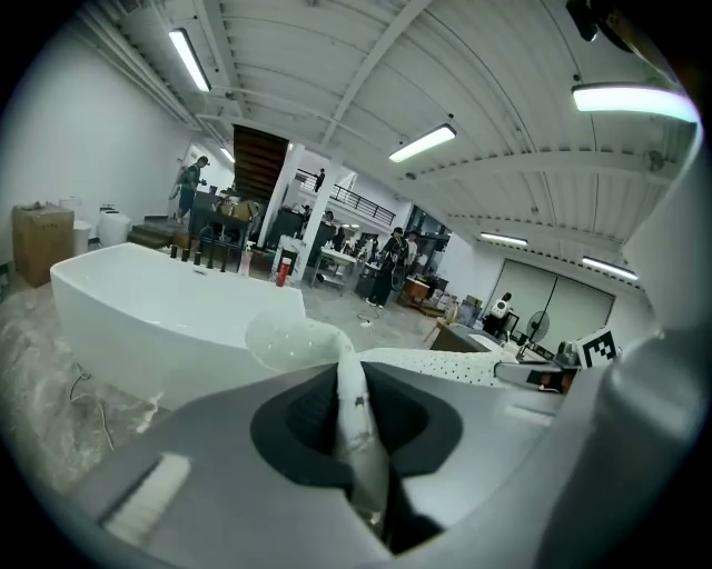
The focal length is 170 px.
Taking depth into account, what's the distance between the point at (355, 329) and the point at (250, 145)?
433 centimetres
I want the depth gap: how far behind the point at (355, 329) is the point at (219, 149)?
103 centimetres
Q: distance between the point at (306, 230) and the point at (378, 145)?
206 centimetres
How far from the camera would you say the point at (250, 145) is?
274 centimetres
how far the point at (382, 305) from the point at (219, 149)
612 centimetres
